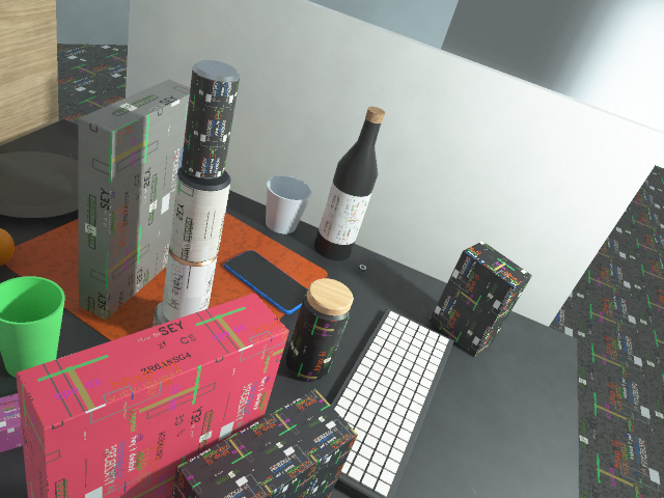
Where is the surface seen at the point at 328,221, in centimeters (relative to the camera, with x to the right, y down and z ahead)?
(-0.7, -5.2, 108.6)

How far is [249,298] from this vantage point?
50.8 centimetres

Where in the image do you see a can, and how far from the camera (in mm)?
(210,118), 659 mm

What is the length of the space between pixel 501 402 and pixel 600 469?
143.0 centimetres

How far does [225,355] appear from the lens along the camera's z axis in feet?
1.477

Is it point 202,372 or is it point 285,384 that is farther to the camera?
point 285,384

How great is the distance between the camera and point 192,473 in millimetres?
481

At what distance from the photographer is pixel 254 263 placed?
1.042 meters

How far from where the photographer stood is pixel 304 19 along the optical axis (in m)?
1.239

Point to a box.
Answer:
(478,297)

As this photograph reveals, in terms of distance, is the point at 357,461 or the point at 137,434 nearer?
the point at 137,434

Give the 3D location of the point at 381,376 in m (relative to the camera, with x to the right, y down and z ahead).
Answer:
(0.076, 0.197, 0.894)

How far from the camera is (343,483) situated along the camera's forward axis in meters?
0.735

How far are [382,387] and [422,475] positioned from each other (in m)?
0.140

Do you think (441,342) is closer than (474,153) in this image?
Yes

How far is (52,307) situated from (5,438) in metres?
0.170

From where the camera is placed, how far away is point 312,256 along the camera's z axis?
1117mm

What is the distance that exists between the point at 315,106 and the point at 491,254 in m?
0.580

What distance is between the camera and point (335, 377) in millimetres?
888

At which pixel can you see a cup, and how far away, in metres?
[30, 336], 0.695 metres
